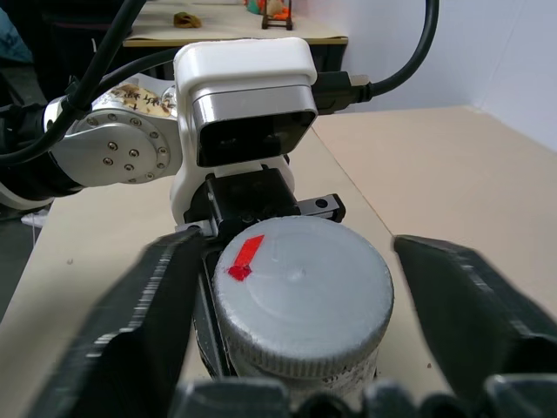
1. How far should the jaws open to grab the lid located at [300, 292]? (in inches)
Best guess: 1.8in.
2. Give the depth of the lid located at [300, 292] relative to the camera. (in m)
It's about 0.088m away.
